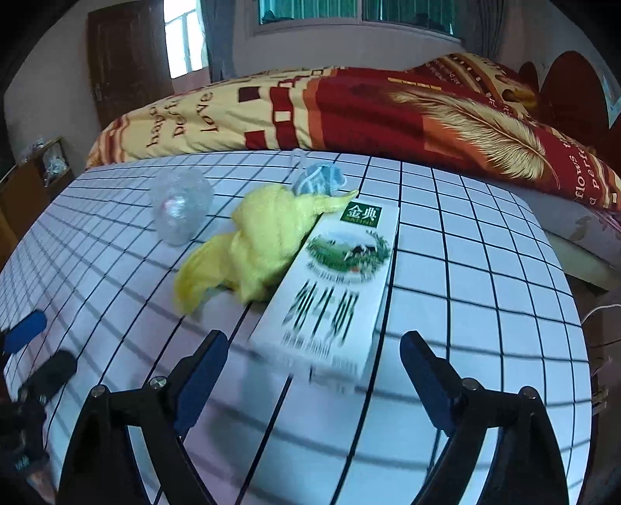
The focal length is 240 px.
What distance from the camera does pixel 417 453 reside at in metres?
0.089

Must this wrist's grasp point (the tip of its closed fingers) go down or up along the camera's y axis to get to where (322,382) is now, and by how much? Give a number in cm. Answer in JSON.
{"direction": "down", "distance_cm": 2.4}

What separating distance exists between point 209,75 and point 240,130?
72.89 inches

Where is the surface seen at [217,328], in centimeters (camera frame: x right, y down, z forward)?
(-6.4, 4.1, 14.9)

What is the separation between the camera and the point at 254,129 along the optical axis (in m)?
0.352

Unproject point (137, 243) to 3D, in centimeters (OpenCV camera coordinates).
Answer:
(-19.8, -2.7, 21.6)

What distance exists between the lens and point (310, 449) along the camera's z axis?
3.85 inches

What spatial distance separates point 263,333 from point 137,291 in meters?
0.152

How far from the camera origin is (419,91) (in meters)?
0.305

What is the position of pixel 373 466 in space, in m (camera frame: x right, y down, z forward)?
(0.031, 0.102, 0.088)

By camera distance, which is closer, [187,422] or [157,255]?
[187,422]

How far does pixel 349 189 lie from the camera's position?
0.828ft

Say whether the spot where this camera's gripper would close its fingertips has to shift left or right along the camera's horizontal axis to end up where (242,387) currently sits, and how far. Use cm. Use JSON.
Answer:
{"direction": "left", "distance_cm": 4.2}

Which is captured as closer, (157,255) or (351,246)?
(351,246)

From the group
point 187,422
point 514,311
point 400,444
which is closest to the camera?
point 187,422

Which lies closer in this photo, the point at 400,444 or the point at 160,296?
the point at 400,444

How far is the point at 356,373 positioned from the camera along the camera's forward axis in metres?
0.092

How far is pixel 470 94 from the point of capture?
45.7 centimetres

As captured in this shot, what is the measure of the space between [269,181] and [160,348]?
0.221 meters

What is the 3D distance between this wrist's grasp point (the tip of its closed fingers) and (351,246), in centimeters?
5.4

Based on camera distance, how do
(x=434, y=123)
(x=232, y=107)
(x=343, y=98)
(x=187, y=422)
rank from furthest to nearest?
1. (x=232, y=107)
2. (x=343, y=98)
3. (x=434, y=123)
4. (x=187, y=422)

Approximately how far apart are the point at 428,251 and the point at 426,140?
213 mm

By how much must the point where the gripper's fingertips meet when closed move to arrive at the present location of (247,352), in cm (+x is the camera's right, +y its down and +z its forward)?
(-4.2, 1.6, 0.9)

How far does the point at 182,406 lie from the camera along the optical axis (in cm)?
6.2

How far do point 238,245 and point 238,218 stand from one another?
15 mm

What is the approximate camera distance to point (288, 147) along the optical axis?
0.356 meters

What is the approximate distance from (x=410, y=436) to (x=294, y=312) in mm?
94
